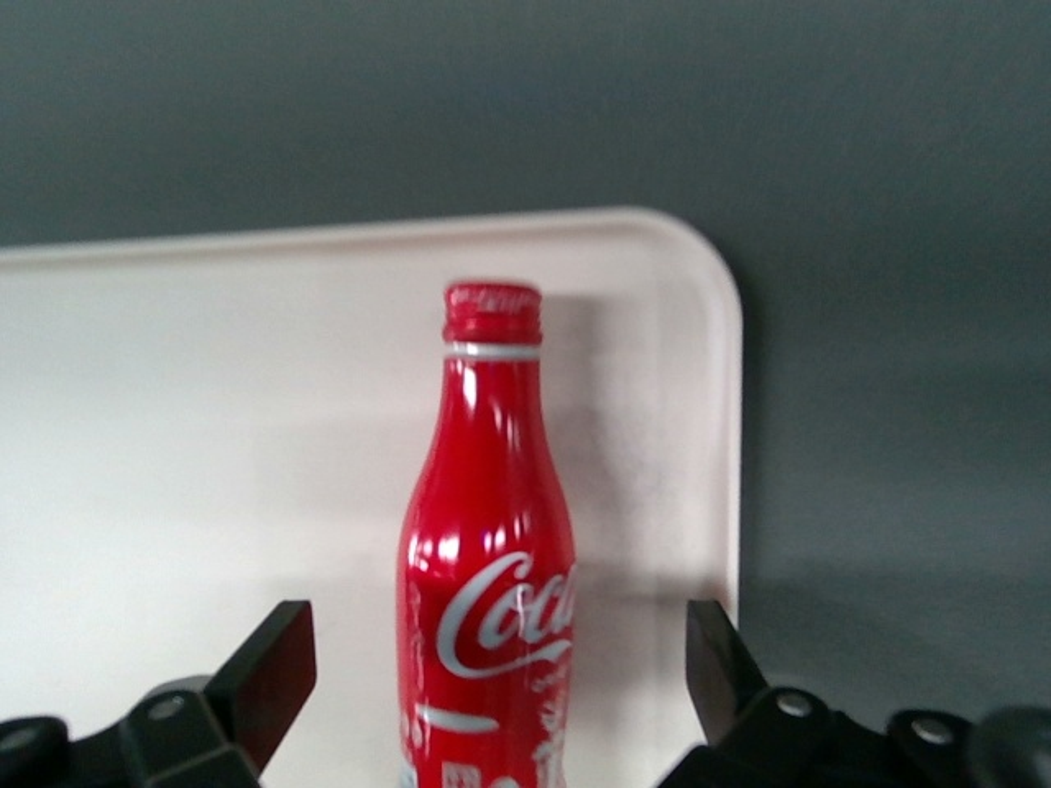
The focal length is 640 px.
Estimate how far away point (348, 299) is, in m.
0.229
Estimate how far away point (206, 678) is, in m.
0.109
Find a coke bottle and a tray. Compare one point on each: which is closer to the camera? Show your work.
Coke bottle: pixel (486, 557), depth ≈ 16.6 cm
Tray: pixel (220, 401), depth ≈ 24.4 cm
Depths: 16.6 < 24.4
Closer to the camera: coke bottle
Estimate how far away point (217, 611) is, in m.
0.247
